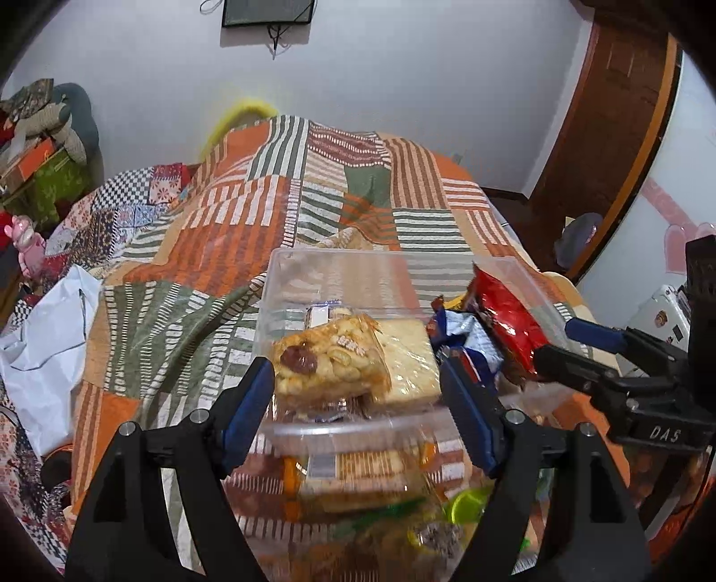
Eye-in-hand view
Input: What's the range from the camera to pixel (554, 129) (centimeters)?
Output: ~144.8 centimeters
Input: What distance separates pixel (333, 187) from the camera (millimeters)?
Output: ~455 millimeters
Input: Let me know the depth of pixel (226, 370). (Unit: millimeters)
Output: ~204 millimeters
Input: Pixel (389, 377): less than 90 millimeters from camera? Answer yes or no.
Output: No
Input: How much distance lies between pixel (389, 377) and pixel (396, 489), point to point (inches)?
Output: ~3.0 inches
